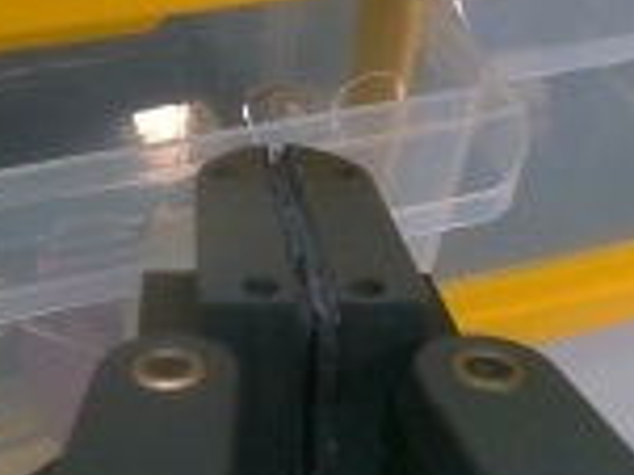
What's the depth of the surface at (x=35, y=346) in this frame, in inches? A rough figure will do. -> 5 inches
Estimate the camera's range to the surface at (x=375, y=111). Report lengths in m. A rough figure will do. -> 0.10 metres
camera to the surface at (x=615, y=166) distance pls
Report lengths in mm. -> 203 millimetres
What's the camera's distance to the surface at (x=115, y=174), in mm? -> 93 millimetres
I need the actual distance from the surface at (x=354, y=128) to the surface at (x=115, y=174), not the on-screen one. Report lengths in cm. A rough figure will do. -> 3 centimetres
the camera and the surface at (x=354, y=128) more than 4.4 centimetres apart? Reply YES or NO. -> YES
